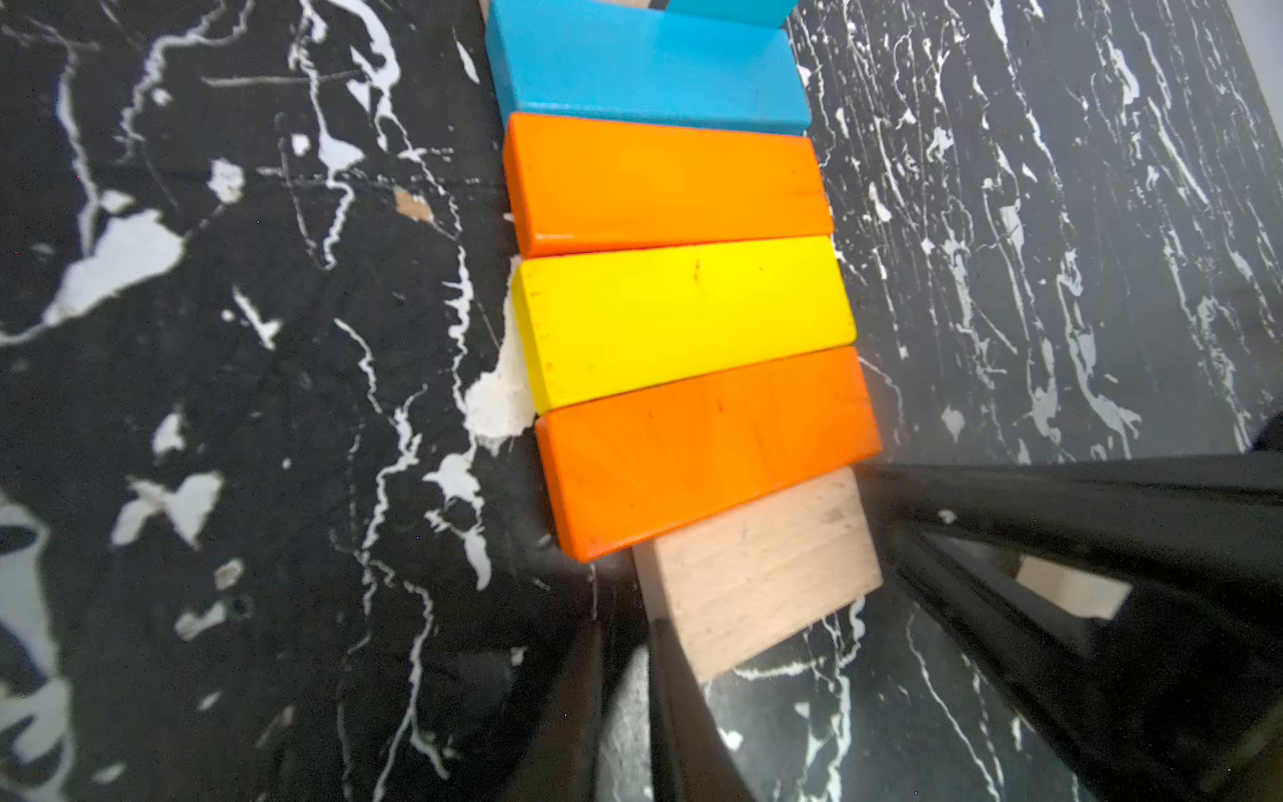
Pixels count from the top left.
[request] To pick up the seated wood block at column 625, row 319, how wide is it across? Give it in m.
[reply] roughly 0.028 m
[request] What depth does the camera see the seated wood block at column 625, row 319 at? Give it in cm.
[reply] Looks like 9.6 cm.
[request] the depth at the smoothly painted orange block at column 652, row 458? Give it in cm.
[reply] That's 9.3 cm.
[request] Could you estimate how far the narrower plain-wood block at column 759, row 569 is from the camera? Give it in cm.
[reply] I'd say 9.9 cm.
